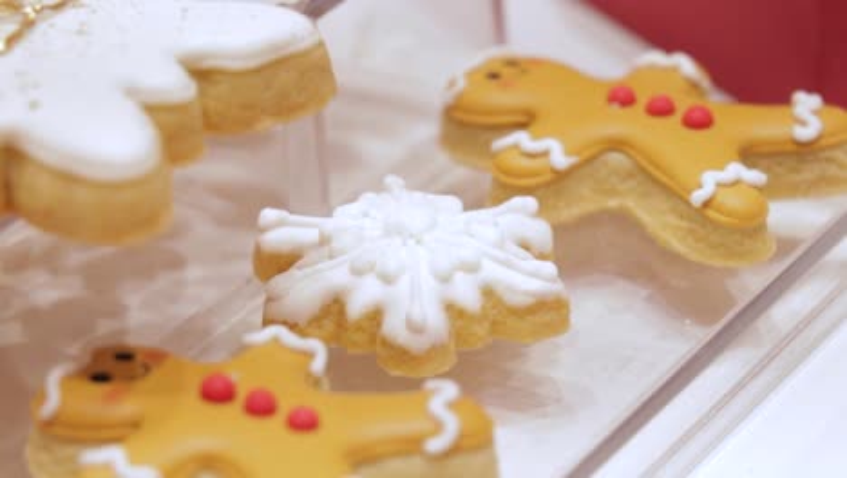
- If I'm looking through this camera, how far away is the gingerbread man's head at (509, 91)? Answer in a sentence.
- The gingerbread man's head at (509, 91) sits 45.1 centimeters from the camera.
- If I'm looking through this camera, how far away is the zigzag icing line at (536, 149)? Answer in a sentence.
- The zigzag icing line at (536, 149) sits 42.9 centimeters from the camera.
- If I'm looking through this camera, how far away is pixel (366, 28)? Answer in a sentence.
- Pixel (366, 28) sits 53.7 centimeters from the camera.
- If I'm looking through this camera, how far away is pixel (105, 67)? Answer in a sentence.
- Pixel (105, 67) sits 35.7 centimeters from the camera.
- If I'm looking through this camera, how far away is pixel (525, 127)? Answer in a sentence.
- Pixel (525, 127) sits 44.8 centimeters from the camera.
